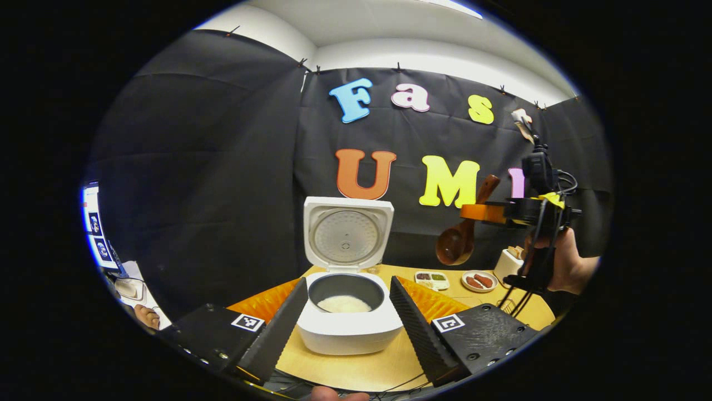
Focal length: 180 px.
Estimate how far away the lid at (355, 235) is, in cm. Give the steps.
Actual size ≈ 21.9 cm
Edges: (303, 232), (388, 237)
Size in the image = sqrt((388 - 303)^2 + (237 - 232)^2) = 85 px
Depth = focal length * actual size / size in the image = 180 * 21.9 / 85 = 46.4 cm
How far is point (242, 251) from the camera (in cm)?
67.9
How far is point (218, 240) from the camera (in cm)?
57.9
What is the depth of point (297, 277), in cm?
95.6
